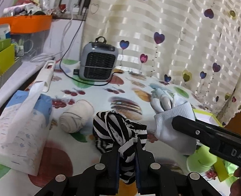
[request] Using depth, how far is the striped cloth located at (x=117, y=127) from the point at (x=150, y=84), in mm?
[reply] about 487 millimetres
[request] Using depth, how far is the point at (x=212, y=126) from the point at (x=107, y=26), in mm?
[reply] about 576 millimetres
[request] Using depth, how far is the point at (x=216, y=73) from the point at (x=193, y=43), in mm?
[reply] about 294 millimetres
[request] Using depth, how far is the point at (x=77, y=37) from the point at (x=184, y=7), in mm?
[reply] about 566 millimetres
